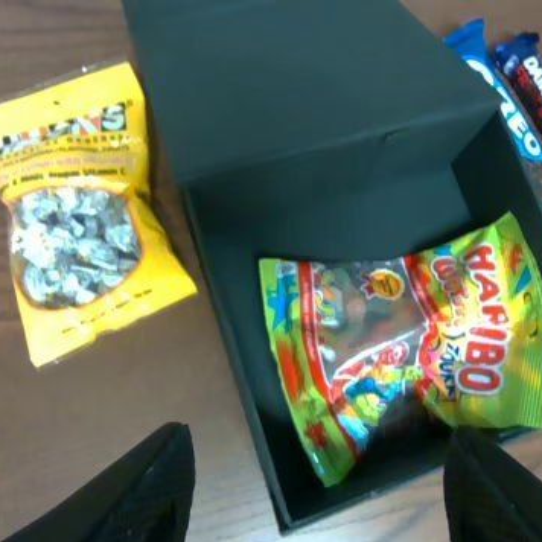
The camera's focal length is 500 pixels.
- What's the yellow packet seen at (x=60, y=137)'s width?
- 8.1 cm
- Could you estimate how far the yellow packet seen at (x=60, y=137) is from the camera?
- 29.5 cm
